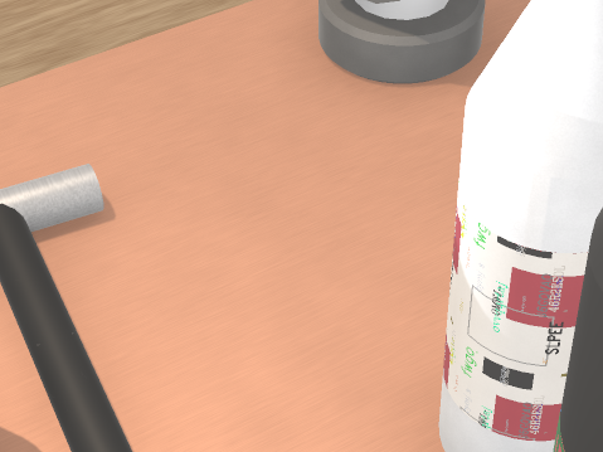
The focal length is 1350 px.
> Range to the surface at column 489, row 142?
487 mm.
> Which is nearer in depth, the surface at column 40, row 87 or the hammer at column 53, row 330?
The hammer at column 53, row 330.
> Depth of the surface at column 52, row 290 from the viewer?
669 mm.
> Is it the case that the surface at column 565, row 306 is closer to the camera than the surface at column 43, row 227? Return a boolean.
True
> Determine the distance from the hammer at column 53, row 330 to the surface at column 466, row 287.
214 mm.
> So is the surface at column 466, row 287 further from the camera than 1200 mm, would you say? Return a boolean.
False
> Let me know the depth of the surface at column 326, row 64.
846 mm.
